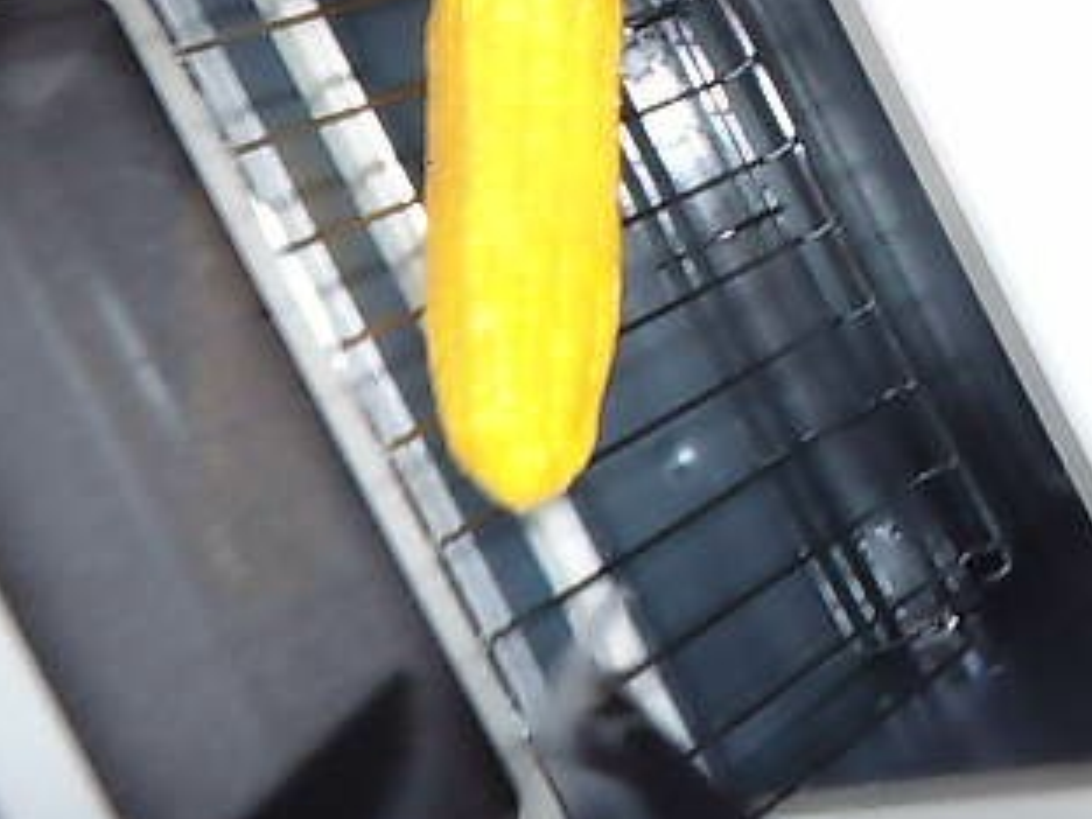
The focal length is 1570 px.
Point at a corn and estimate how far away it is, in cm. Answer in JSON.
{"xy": [526, 12], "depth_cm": 32.5}
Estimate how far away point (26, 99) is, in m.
0.39
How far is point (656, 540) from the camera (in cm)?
42.8
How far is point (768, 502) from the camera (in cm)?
45.4
